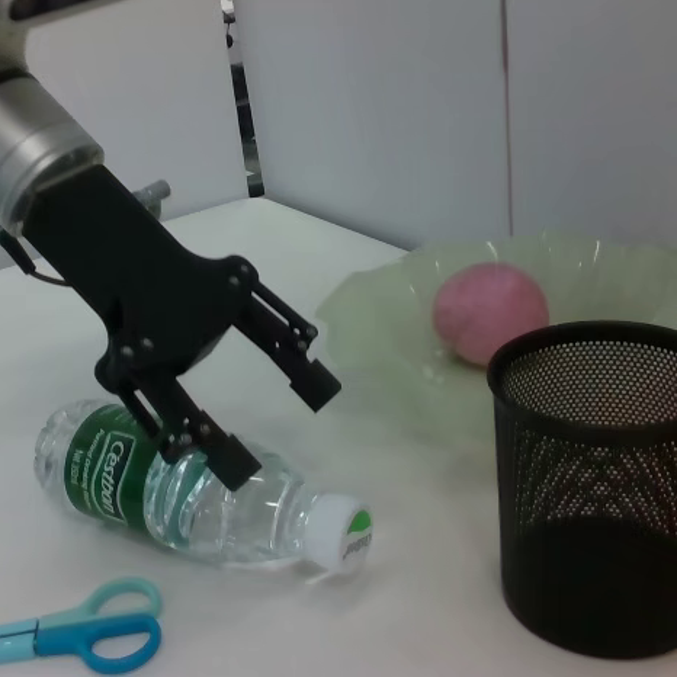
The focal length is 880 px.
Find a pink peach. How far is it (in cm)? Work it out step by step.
Position in the image: (490, 313)
Edge pixels: (442, 339), (532, 278)
Size in pixels = sqrt((532 - 442)^2 + (339 - 278)^2) = 109 px
True size ≈ 6.3 cm
Depth = focal length * true size / size in pixels = 880 * 6.3 / 109 = 50.9 cm
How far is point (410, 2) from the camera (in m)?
0.661
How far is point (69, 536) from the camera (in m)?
0.462
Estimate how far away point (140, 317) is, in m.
0.353
